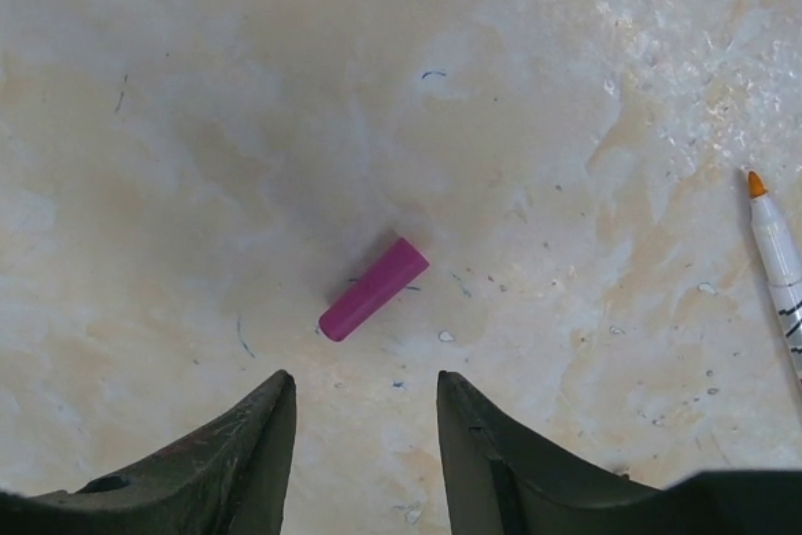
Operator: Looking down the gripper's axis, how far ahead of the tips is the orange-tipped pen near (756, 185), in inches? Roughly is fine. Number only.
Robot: 2
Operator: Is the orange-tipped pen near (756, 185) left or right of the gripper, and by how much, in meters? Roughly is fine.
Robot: right by 0.11
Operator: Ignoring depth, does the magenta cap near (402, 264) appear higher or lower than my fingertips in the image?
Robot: higher
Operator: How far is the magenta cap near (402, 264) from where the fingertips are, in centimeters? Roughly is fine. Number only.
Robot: 4
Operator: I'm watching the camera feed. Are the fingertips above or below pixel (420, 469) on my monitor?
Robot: above
